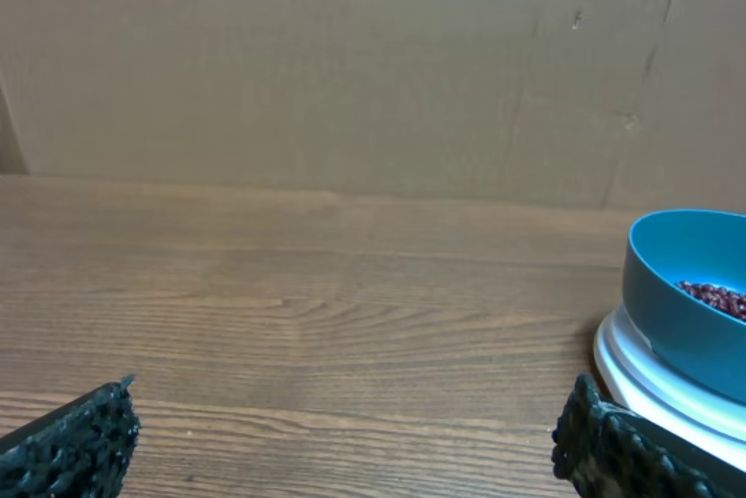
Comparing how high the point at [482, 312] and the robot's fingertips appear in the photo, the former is higher.
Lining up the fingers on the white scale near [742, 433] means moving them 227mm right and 138mm down.
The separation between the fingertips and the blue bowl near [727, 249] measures 395mm.
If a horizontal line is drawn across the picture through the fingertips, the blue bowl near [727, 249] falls above it.
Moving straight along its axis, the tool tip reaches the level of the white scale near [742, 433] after 116mm.
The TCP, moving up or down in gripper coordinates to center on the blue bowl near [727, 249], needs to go 83mm down.
